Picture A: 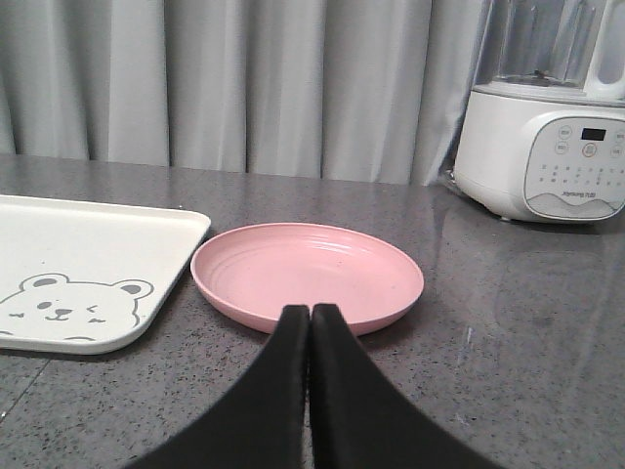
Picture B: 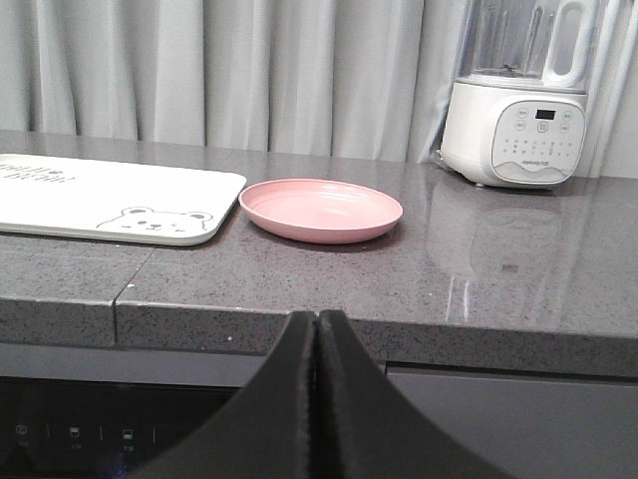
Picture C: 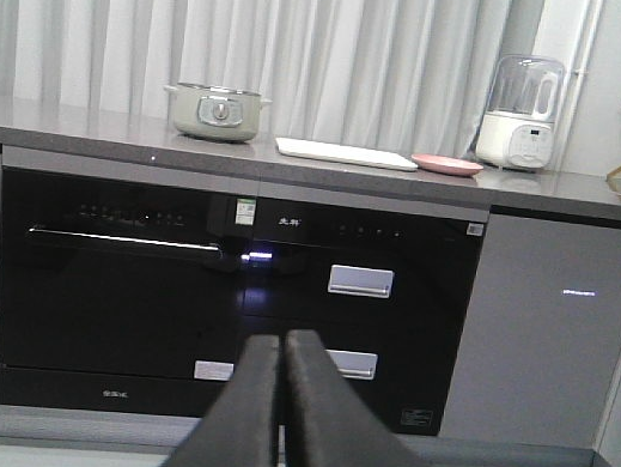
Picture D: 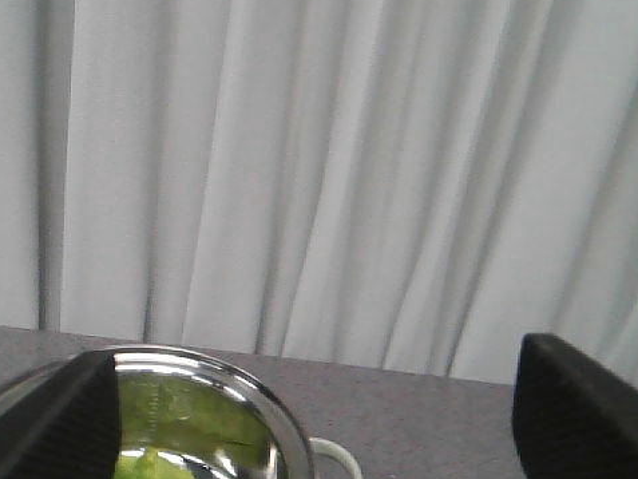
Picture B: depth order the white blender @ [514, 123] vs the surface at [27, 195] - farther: The white blender @ [514, 123]
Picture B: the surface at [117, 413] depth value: 0.446 m
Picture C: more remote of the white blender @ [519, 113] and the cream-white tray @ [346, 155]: The white blender
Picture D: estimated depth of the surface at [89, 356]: 0.108 m
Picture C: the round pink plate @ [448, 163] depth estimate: 1.720 m
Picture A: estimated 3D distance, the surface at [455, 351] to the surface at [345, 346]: 0.296 m
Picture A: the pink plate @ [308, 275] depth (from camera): 0.447 m
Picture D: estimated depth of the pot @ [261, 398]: 0.512 m
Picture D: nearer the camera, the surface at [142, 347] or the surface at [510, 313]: The surface at [142, 347]
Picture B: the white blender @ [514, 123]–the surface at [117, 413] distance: 0.673 m
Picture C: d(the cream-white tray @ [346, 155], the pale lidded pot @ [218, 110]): 0.390 m
